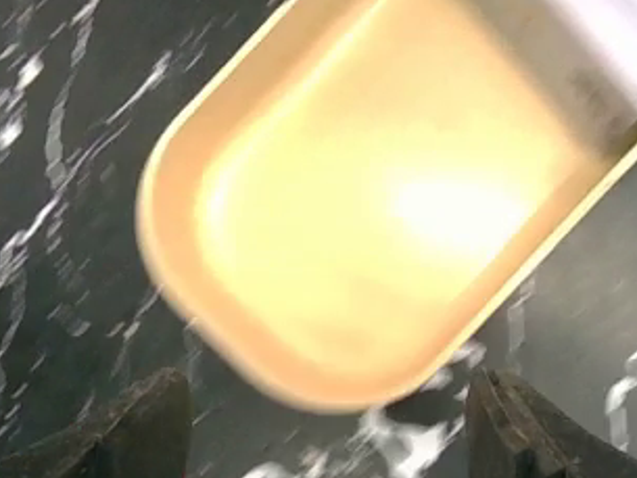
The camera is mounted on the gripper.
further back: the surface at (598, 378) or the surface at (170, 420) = surface at (598, 378)
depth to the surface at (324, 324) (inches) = 10.4
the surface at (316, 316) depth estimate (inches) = 10.4
